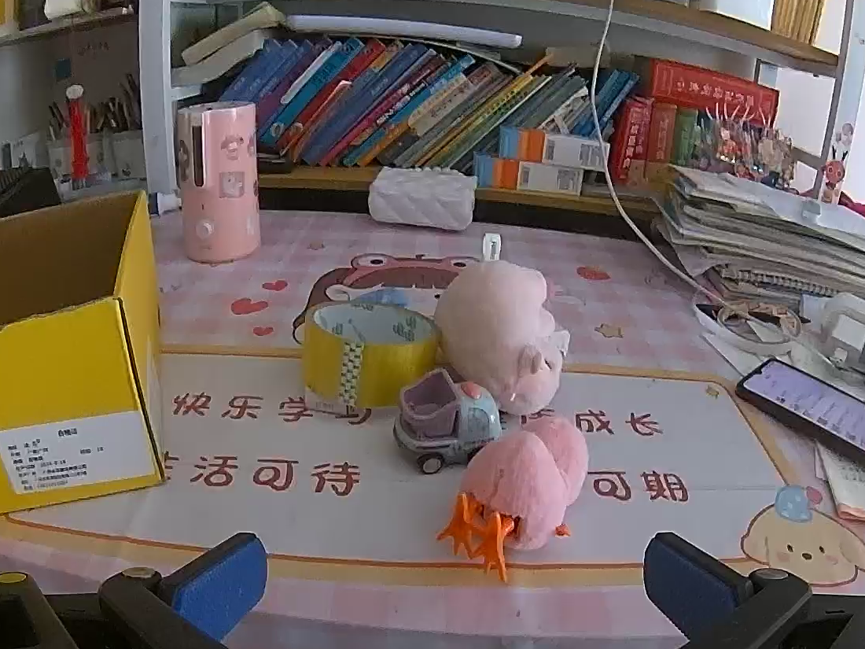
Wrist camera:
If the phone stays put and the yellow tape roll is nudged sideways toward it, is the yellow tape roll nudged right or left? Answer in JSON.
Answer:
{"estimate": "right"}
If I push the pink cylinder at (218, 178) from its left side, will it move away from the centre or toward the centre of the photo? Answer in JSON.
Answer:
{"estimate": "toward the centre"}
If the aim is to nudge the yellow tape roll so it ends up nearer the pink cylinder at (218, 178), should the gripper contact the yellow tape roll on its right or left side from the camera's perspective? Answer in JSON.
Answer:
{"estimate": "right"}
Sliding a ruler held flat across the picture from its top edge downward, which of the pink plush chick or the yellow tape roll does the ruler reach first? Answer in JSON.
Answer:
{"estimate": "the yellow tape roll"}
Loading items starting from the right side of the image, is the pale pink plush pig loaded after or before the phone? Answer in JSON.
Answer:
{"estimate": "after"}
